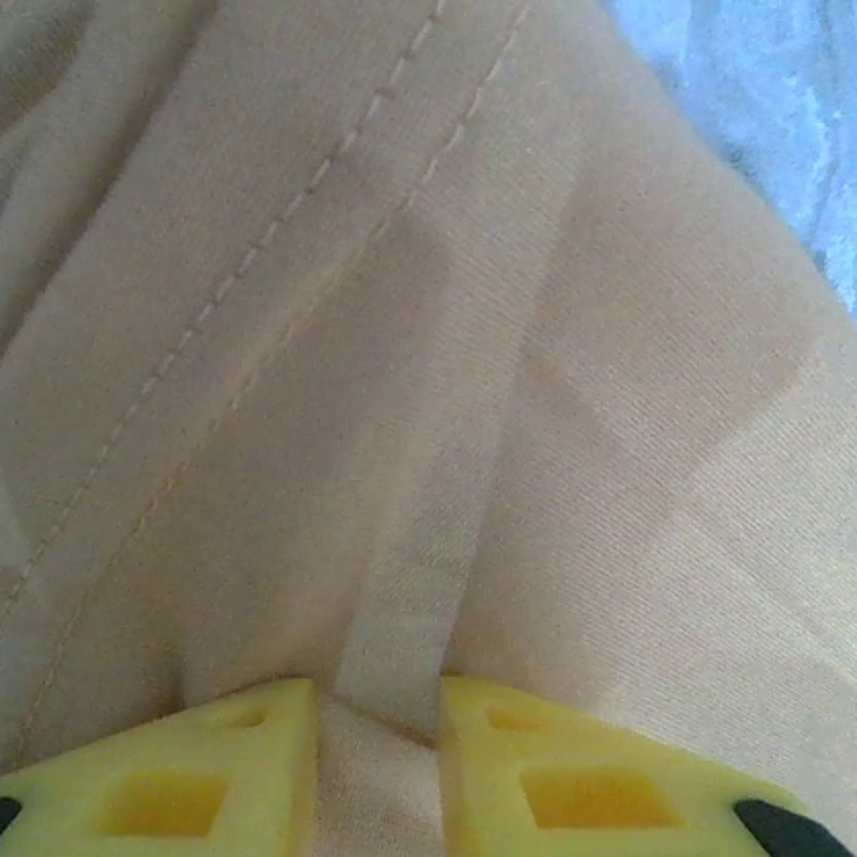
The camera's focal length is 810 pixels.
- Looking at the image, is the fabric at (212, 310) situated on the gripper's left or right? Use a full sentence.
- With the gripper as reference, the fabric at (212, 310) sits to the left.
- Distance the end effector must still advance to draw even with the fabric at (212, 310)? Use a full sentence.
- Looking down the gripper's axis, the fingertips are behind the fabric at (212, 310) by 0.5 cm.
